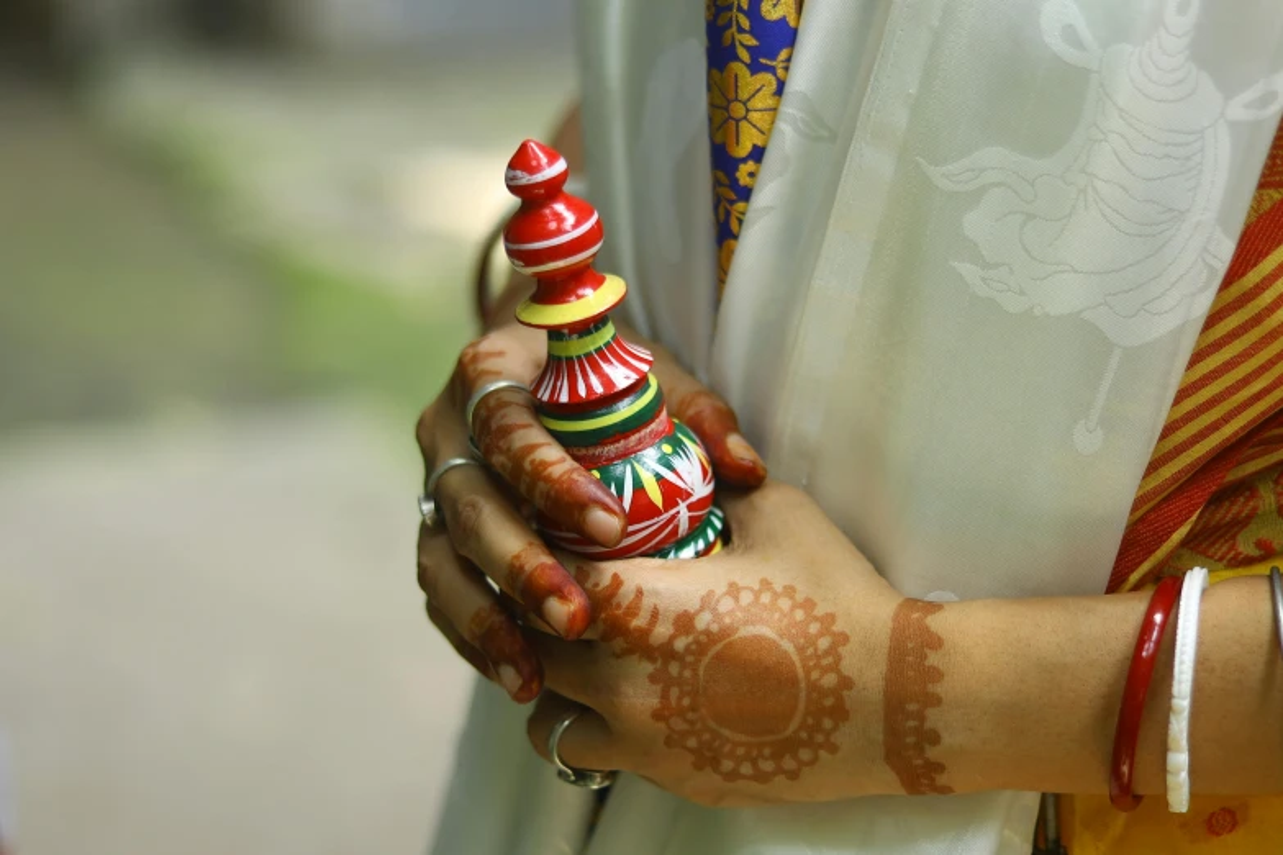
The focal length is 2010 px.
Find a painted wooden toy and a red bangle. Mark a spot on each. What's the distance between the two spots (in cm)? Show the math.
Painted wooden toy: pixel (602, 375), depth ≈ 53.5 cm
Red bangle: pixel (1139, 693), depth ≈ 51.2 cm
Gap across the image ≈ 16.0 cm
Depth gap = 53.5 - 51.2 = 2.3 cm
Distance = √(gap across the image² + depth gap²) = √(16.0² + 2.3²) = 16.2 cm
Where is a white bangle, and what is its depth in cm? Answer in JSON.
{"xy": [1183, 692], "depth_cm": 50.7}
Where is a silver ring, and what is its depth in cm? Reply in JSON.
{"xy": [569, 770], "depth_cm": 59.1}
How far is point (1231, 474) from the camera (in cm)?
54.1
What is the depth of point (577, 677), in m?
0.568
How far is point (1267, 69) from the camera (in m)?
0.494
